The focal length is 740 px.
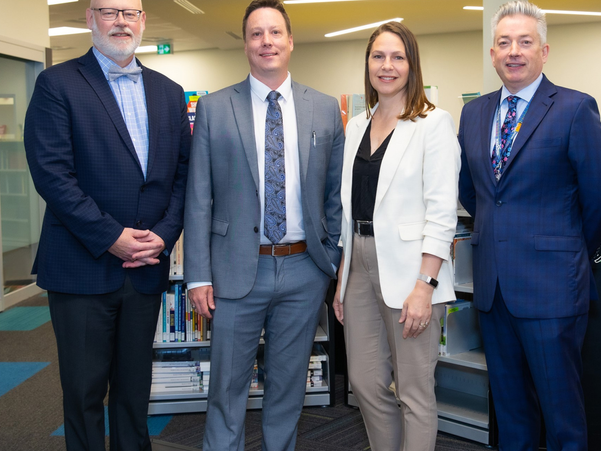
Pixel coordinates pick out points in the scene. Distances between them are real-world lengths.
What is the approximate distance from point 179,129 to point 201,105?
8.3 inches

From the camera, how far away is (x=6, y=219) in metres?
7.17

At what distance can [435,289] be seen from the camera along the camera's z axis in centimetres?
230

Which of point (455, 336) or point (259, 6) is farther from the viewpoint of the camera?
point (455, 336)

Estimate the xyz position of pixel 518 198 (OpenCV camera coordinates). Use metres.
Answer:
(0.67, -0.08, 2.25)

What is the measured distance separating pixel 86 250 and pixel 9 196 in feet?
17.4

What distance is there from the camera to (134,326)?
252cm

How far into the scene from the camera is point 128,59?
2.51 meters

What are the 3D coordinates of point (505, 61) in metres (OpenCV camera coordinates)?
(0.63, -0.50, 2.28)

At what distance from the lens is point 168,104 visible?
2.56 metres

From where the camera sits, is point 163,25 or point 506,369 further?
point 163,25

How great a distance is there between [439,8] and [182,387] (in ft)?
29.1

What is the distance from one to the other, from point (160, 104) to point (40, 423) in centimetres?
204

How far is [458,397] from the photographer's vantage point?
3.60 m

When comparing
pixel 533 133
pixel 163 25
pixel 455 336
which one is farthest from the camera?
pixel 163 25

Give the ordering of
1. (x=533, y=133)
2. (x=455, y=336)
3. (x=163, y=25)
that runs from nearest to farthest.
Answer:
(x=533, y=133), (x=455, y=336), (x=163, y=25)

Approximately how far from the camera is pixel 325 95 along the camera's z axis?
2554 mm

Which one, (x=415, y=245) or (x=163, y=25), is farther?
(x=163, y=25)

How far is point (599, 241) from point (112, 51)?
1676 mm

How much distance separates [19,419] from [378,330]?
229cm

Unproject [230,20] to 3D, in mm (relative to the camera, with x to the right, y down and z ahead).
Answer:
(-1132, -3319, 12220)

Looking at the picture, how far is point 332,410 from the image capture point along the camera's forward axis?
3894 millimetres

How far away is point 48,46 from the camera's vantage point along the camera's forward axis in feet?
25.5
